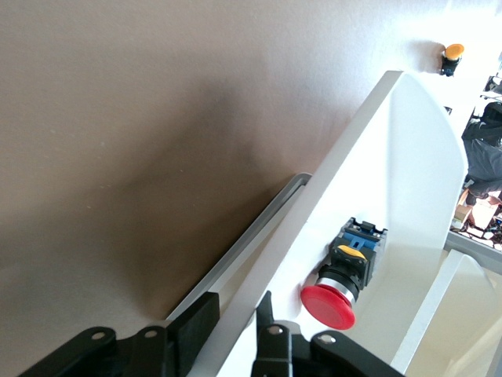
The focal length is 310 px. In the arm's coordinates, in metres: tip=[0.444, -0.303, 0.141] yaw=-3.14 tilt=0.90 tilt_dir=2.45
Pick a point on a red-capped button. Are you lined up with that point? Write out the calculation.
Red-capped button: at (325, 302)
Where the gripper would land, going straight down: (116, 196)
Error right in the picture ≈ 0.052 m
Error up in the picture ≈ -0.024 m
Picture right, in the arm's axes = (cos(yaw), sin(yaw)) = (cos(-3.14), sin(-3.14)) = (-1.000, -0.002)
Picture up, in the arm's axes = (-sin(yaw), cos(yaw)) = (0.002, -1.000)
Move = error right × picture right + error up × picture up = 0.052 × (-1.000, -0.002) + (-0.024) × (0.002, -1.000) = (-0.052, 0.024) m
Goal = tip + move = (0.444, -0.303) + (-0.052, 0.024) = (0.392, -0.279) m
Length of the move = √((-0.052)² + 0.024²) = 0.057 m
Lined up (within 0.02 m)? 0.057 ≥ 0.02, so no
